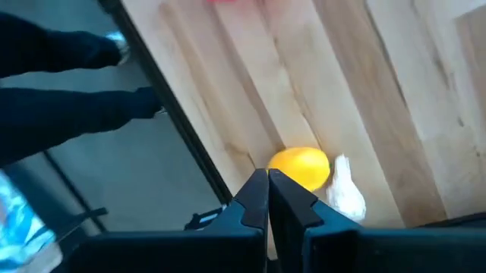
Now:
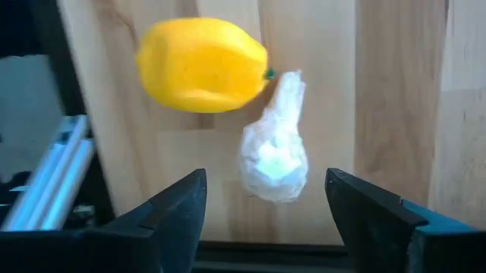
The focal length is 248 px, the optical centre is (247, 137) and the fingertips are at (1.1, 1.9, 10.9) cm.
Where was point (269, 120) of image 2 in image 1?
[337, 184]
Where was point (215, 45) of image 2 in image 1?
[306, 168]
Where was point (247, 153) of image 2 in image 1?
[333, 204]
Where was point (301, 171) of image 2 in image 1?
[361, 204]
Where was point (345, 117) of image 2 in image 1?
[374, 166]
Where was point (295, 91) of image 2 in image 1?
[344, 164]
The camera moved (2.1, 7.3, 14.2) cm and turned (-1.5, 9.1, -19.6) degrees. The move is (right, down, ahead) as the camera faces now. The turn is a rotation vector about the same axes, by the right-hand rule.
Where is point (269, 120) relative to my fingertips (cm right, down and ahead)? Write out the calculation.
Match in image 1: (337, 184)
Lens distortion: small
With the camera's turn undone = (337, 184) rotated by (1.5, -9.1, 19.6) degrees = (276, 196)
Parallax in y = 196 - 120 = 76 px
Pixels from centre = 196 - 137 = 59 px
Depth = (focal length · move down - pixels from centre · move ahead) / parallax = (248 · 7.3 - 59 · 14.2) / 76 = (1810.4 - 837.8) / 76 = 972.6 / 76 = 12.8 cm
Right of the camera = (x - centre x) · depth / focal length = (269 - 247) · 12.8 / 248 = 1.1 cm
Down from the camera = (y - centre y) · depth / focal length = (120 - 137) · 12.8 / 248 = -0.9 cm
Offset = (right, down, depth) - fingertips = (1.1, -0.9, 12.8) - (1.1, 1.9, 10.9) = (0.0, -2.8, 1.9) cm
Would closing now pinch that exact spot? no
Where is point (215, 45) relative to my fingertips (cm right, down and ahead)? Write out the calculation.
Match in image 1: (306, 168)
Lens distortion: small
With the camera's turn undone = (306, 168) rotated by (1.5, -9.1, 19.6) degrees = (254, 172)
Parallax in y = 172 - 45 = 127 px
Pixels from centre = 172 - 137 = 35 px
Depth = (focal length · move down - pixels from centre · move ahead) / parallax = (248 · 7.3 - 35 · 14.2) / 127 = (1810.4 - 497) / 127 = 1313.4 / 127 = 10.3 cm
Right of the camera = (x - centre x) · depth / focal length = (215 - 247) · 10.3 / 248 = -1.3 cm
Down from the camera = (y - centre y) · depth / focal length = (45 - 137) · 10.3 / 248 = -3.8 cm
Offset = (right, down, depth) - fingertips = (-1.3, -3.8, 10.3) - (1.1, 1.9, 10.9) = (-2.4, -5.7, -0.6) cm
Would closing now pinch that exact spot? no
